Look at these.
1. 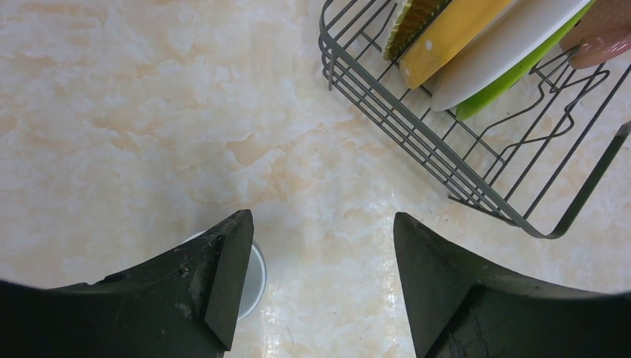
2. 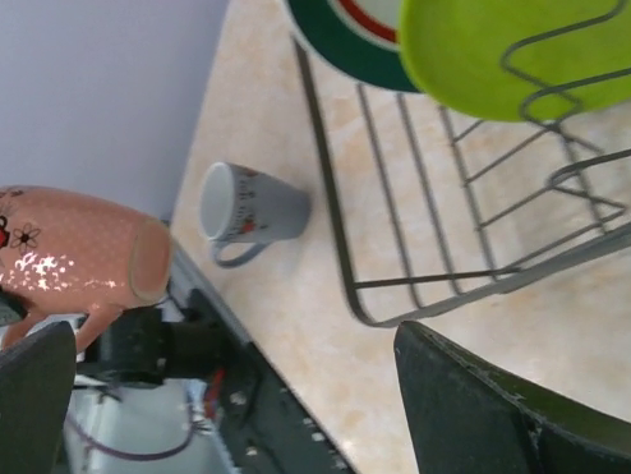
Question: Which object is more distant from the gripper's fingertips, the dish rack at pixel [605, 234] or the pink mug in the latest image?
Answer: the dish rack

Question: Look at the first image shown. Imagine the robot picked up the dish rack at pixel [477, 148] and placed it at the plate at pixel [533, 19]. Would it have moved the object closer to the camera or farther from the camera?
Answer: closer

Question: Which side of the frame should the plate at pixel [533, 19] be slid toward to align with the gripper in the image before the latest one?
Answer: left

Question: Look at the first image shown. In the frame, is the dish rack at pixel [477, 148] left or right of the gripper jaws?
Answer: right

